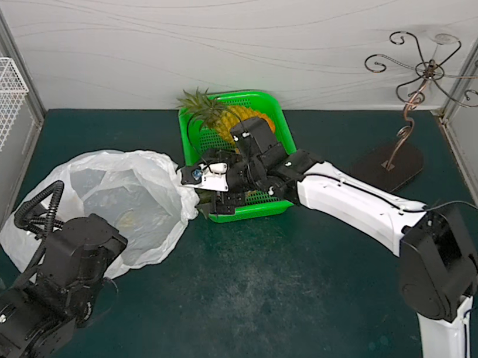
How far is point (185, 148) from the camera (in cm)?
103.3
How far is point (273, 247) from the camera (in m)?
0.967
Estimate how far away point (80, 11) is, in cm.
102.1
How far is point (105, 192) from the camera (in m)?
1.044
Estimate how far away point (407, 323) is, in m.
0.859
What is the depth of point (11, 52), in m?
1.068
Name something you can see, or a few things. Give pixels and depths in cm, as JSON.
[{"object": "bronze ornate hook stand", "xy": [400, 158], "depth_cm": 107.2}]
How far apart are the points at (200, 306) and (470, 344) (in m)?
0.487
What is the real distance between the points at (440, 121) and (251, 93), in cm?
56.8
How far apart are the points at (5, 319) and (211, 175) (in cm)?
38.6
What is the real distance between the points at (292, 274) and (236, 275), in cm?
12.0
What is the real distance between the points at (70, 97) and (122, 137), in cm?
19.5
